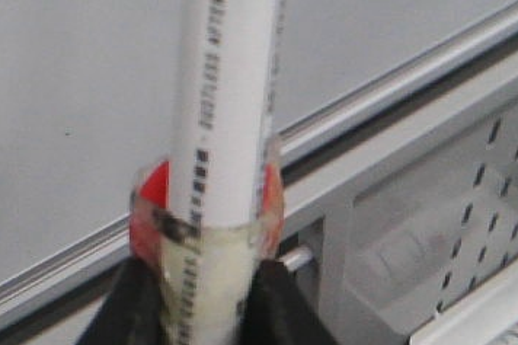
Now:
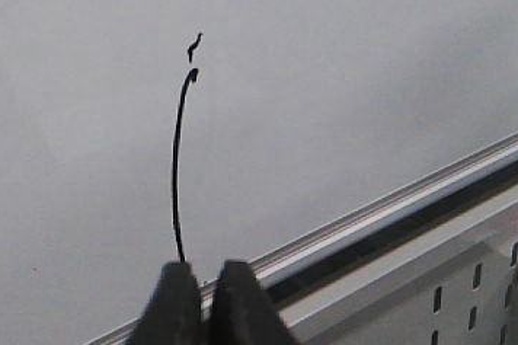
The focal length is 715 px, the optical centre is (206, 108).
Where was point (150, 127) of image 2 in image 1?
out of view
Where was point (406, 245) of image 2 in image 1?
[480, 75]
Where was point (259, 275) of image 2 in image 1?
[327, 121]
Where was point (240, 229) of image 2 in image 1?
[312, 66]
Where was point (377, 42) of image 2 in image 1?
out of view
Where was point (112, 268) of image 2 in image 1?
[159, 122]
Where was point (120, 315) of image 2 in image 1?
hidden
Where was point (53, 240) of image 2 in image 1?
[85, 91]
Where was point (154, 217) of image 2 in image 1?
hidden
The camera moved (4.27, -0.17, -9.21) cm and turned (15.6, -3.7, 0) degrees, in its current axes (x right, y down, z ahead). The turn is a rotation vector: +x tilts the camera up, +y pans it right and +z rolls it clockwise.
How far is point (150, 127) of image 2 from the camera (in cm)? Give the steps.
Match in image 1: out of view, so can't triangulate
Depth by eye ≈ 31.6 cm
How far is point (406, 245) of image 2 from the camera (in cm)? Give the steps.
Match in image 1: (480, 75)
Lens distortion: small
Without the rotation = (480, 75) rotated by (-15.6, 3.7, 0) degrees = (542, 274)
Parallax in x = 542 − 406 = 136 px
Pixels from centre = 542 − 206 = 336 px
Depth = (focal length × move right − pixels from centre × move ahead) / parallax = (715 × 4.27 − 336 × (-9.21)) / 136 = (3053.05 − (-3094.56)) / 136 = 6147.61 / 136 = 45.2 cm
